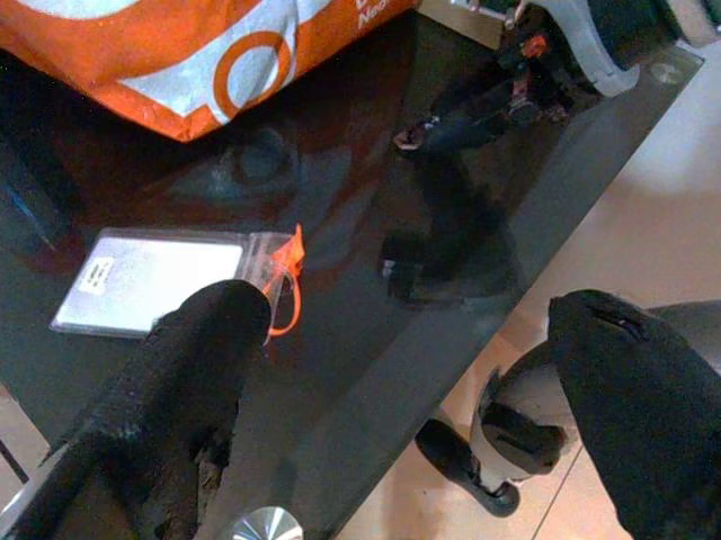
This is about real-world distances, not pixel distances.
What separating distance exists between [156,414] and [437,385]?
159mm

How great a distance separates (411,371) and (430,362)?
0.034ft

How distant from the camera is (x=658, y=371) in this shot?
0.070m

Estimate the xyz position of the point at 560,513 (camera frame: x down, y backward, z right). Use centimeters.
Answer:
(38.3, -71.9, 31.5)

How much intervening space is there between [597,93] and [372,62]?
169 millimetres

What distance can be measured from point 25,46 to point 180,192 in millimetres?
102

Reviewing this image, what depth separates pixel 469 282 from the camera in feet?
0.766

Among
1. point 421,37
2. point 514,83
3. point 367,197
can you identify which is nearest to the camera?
point 514,83

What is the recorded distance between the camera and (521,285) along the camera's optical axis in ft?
0.773

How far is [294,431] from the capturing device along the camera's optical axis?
0.616 ft

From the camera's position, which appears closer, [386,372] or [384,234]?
[386,372]

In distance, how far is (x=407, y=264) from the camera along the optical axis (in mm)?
234

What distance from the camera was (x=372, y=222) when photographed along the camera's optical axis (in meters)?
0.247

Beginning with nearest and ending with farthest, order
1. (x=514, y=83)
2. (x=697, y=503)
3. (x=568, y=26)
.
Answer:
(x=697, y=503)
(x=568, y=26)
(x=514, y=83)

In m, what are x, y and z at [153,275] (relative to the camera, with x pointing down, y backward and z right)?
(0.002, -0.211, -0.096)

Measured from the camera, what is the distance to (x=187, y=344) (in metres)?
0.070

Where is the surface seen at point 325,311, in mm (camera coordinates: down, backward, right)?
(19, -216, -17)

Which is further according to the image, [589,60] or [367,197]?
[367,197]

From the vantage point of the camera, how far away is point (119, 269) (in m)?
0.214

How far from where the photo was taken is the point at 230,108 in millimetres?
284

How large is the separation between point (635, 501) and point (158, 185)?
257 millimetres

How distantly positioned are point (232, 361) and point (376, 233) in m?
0.170

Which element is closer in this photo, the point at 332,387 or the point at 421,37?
the point at 332,387
